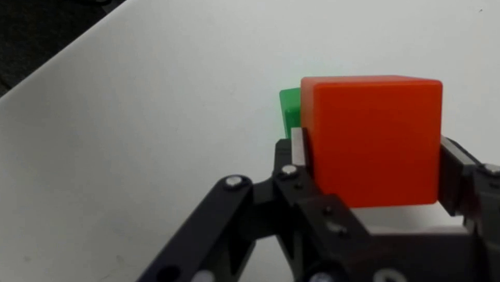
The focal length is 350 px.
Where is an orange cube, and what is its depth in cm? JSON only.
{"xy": [371, 115], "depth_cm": 14.1}
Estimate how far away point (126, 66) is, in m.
0.219
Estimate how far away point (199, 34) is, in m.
0.218
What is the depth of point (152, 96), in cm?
22.5
